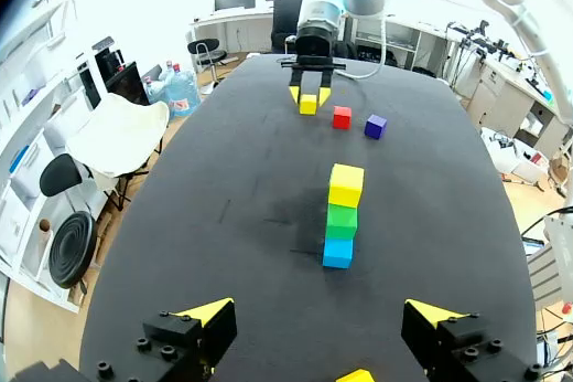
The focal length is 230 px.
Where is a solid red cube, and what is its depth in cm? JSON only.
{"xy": [343, 113], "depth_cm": 38.6}
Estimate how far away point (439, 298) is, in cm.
24.9
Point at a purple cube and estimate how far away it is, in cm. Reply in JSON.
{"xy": [375, 127], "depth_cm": 38.0}
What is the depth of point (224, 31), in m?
2.326
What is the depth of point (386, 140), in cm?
40.0
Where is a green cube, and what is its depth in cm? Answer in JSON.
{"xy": [341, 215], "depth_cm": 23.5}
